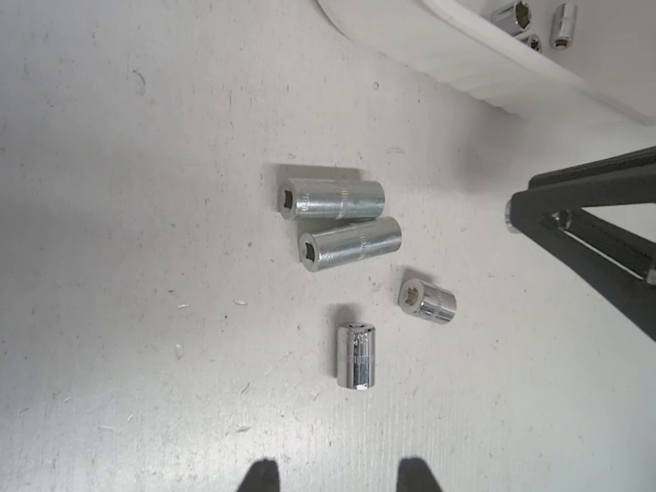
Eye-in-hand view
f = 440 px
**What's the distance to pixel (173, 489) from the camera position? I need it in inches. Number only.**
6.8

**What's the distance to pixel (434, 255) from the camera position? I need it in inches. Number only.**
9.9

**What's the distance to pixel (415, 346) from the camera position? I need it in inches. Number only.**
9.7

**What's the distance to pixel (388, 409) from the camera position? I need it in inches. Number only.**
9.3

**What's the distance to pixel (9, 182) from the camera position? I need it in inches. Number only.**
5.4

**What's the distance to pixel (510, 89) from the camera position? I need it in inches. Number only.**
9.2

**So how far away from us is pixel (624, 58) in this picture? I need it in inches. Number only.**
11.4

